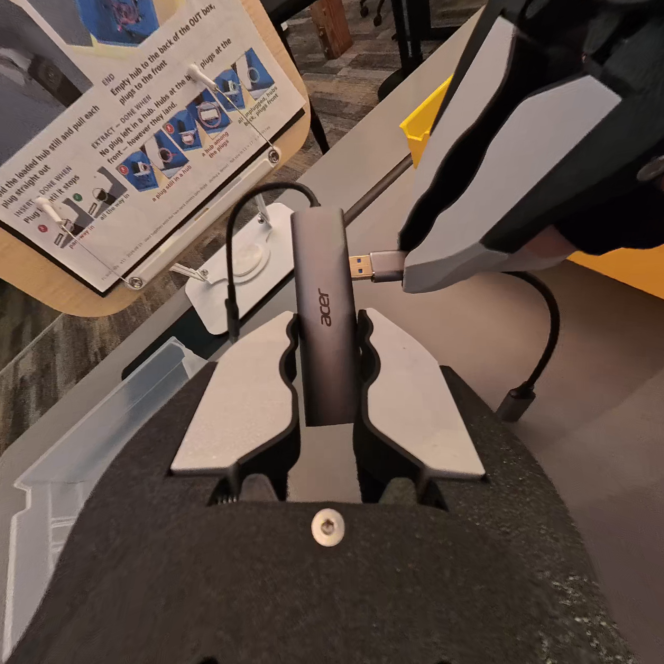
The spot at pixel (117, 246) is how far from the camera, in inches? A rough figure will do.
Around 11 inches.
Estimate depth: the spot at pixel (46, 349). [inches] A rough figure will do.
Around 85 inches.
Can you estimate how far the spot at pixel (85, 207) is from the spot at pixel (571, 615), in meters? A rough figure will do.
Around 0.37 meters.
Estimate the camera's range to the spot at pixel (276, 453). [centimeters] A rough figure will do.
Around 7 centimeters.
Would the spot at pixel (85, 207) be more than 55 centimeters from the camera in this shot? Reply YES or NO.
NO.
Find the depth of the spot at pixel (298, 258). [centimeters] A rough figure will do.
Around 14 centimeters.
